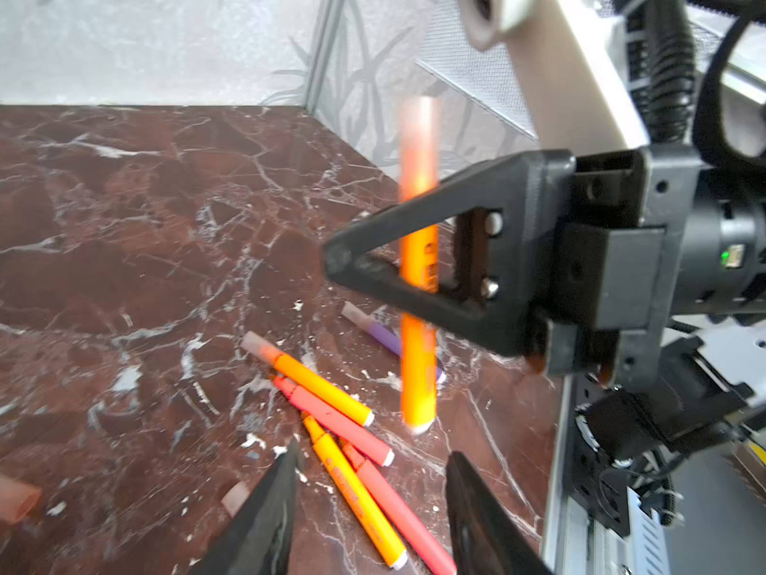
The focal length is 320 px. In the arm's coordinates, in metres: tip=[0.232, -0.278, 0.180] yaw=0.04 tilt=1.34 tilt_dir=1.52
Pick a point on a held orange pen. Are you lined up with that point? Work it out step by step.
Held orange pen: at (417, 368)
Where the gripper would land if lowered vertically: below the image
Offset right in the image ~ 0.017 m
Offset up in the image ~ 0.035 m
Image right, in the arm's axes = (cos(yaw), sin(yaw)) = (cos(0.04), sin(0.04)) = (0.999, 0.040)
Image up, in the arm's axes = (-sin(yaw), cos(yaw)) = (-0.040, 0.999)
Move = offset right * image right + offset up * image up = 0.017 * (0.999, 0.040) + 0.035 * (-0.040, 0.999) = (0.016, 0.036) m
Goal = tip + move = (0.232, -0.278) + (0.016, 0.036) = (0.248, -0.242) m
Length of the move = sqrt(0.016**2 + 0.036**2) = 0.039 m
Lined up (within 0.02 m)? 0.039 >= 0.02, so no
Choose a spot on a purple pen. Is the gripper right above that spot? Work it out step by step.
Purple pen: at (383, 338)
Where the gripper would land if lowered vertically: below the image
Offset right in the image ~ 0.081 m
Offset up in the image ~ 0.198 m
Image right, in the arm's axes = (cos(yaw), sin(yaw)) = (cos(0.04), sin(0.04)) = (0.999, 0.040)
Image up, in the arm's axes = (-sin(yaw), cos(yaw)) = (-0.040, 0.999)
Move = offset right * image right + offset up * image up = 0.081 * (0.999, 0.040) + 0.198 * (-0.040, 0.999) = (0.073, 0.201) m
Goal = tip + move = (0.232, -0.278) + (0.073, 0.201) = (0.305, -0.077) m
Length of the move = sqrt(0.073**2 + 0.201**2) = 0.214 m
Lined up (within 0.02 m)? 0.214 >= 0.02, so no
